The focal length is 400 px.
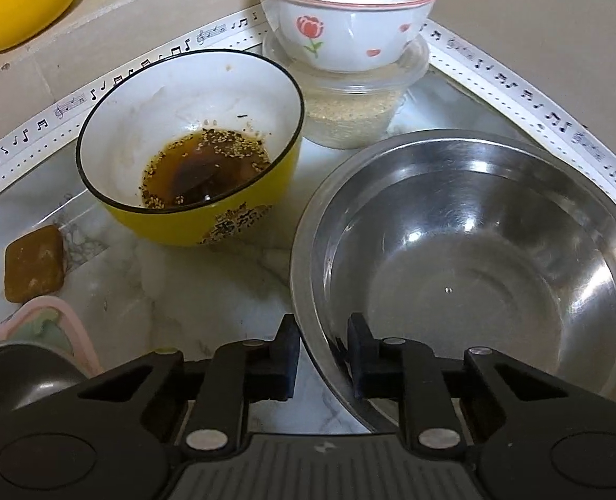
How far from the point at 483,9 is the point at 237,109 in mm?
179

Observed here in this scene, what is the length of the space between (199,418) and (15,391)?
5.41 inches

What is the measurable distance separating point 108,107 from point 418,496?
0.235 metres

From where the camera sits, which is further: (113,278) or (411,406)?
(113,278)

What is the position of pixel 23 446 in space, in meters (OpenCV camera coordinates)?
(-0.051, 0.036, 0.050)

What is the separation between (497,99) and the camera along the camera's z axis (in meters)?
0.228

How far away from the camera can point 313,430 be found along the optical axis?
187mm

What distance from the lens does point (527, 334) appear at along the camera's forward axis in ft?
0.602

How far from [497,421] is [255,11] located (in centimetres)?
28.2

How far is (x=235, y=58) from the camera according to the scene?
0.221 meters

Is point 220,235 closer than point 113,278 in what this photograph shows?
Yes

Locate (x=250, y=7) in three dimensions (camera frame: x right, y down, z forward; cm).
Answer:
(-4.3, -17.2, 24.2)

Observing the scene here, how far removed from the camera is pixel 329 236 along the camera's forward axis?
182 mm

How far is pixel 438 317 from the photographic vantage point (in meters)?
0.195

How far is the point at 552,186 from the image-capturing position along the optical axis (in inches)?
7.45

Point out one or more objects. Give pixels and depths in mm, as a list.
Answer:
- marble desk (201, 289): 227 mm
- steel bowl (477, 267): 206 mm
- brown block (35, 263): 223 mm
- rose-patterned bowl (347, 16): 165 mm
- yellow bowl (191, 146): 252 mm

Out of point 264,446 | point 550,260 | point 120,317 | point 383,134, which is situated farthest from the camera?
point 383,134

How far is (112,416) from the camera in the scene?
0.064 m
